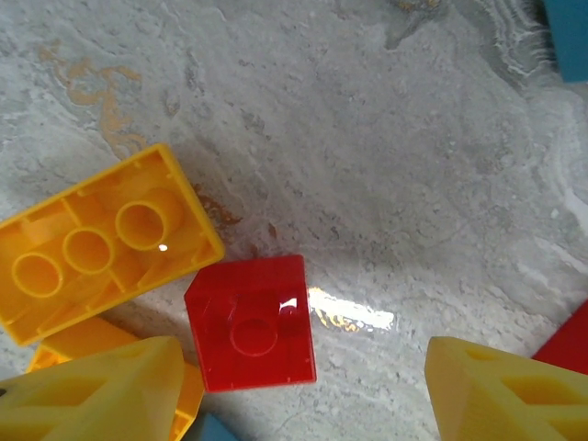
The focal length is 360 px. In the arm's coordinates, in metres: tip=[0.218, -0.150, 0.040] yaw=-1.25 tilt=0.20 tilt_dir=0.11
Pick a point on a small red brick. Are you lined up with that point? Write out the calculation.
Small red brick: pixel (254, 322)
Going straight down, the gripper lands at: (302, 342)
Offset right in the picture: about -0.013 m
Offset up in the picture: about 0.008 m
Picture right, in the arm's axes = (cos(yaw), sin(yaw)) = (cos(-1.25), sin(-1.25)) = (0.315, -0.949)
Picture up, in the arm's axes = (-sin(yaw), cos(yaw)) = (0.949, 0.315)
Move = offset right * picture right + offset up * picture up = -0.013 * (0.315, -0.949) + 0.008 * (0.949, 0.315) = (0.003, 0.015) m
New position = tip + move = (0.218, -0.150) + (0.003, 0.015) = (0.221, -0.135) m
Distance to move = sqrt(0.003^2 + 0.015^2) = 0.015 m
Lined up (within 0.02 m)? 0.015 < 0.02, so yes
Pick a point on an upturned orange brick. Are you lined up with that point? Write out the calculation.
Upturned orange brick: pixel (96, 243)
Going straight down, the gripper lands at: (302, 342)
Offset right in the picture: about -0.054 m
Offset up in the picture: about 0.028 m
Picture right, in the arm's axes = (cos(yaw), sin(yaw)) = (cos(-1.25), sin(-1.25)) = (0.315, -0.949)
Picture up, in the arm's axes = (-sin(yaw), cos(yaw)) = (0.949, 0.315)
Move = offset right * picture right + offset up * picture up = -0.054 * (0.315, -0.949) + 0.028 * (0.949, 0.315) = (0.010, 0.060) m
New position = tip + move = (0.218, -0.150) + (0.010, 0.060) = (0.228, -0.090) m
Distance to move = sqrt(0.010^2 + 0.060^2) = 0.061 m
Lined up (within 0.02 m)? 0.061 >= 0.02, so no
